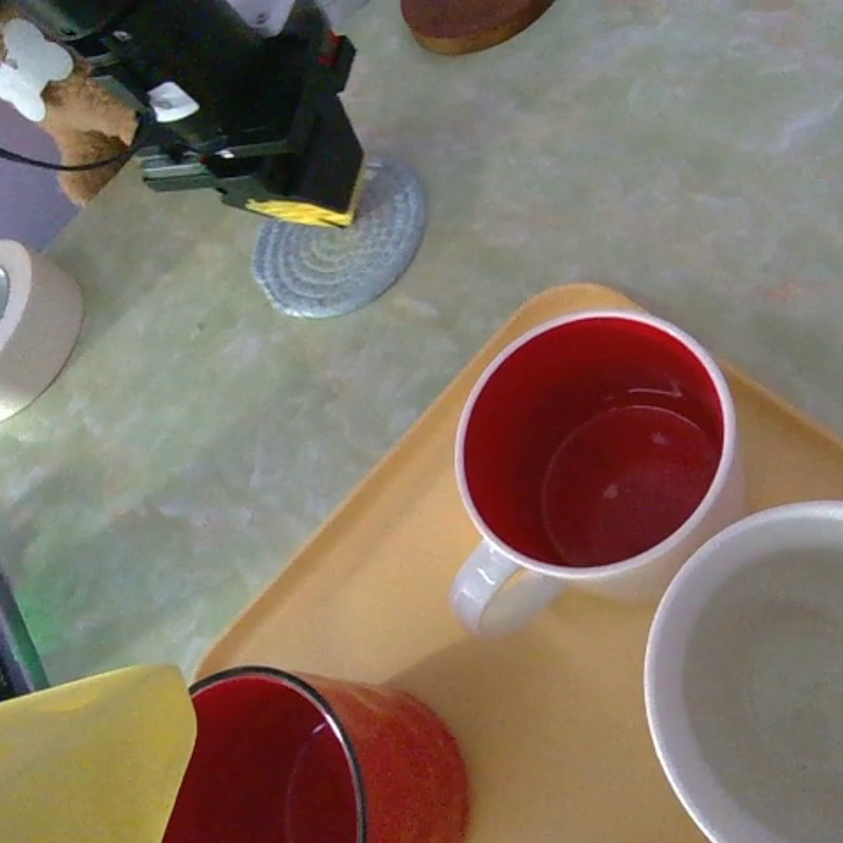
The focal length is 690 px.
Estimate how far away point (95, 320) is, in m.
0.440
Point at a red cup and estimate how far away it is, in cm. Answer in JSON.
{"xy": [304, 759], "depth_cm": 27.2}
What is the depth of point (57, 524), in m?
0.386
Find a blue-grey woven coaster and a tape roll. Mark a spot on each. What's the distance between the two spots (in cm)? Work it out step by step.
Blue-grey woven coaster: pixel (315, 271), depth ~ 38.5 cm
Tape roll: pixel (14, 355), depth ~ 41.0 cm
Offset across the image ~ 19.6 cm
Depth offset = 41.0 - 38.5 = 2.5 cm
Total distance = sqrt(offset across the image**2 + depth offset**2) = sqrt(19.6**2 + 2.5**2) = 19.8 cm
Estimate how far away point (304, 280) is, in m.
0.385
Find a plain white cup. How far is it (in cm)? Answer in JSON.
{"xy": [777, 624], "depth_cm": 23.5}
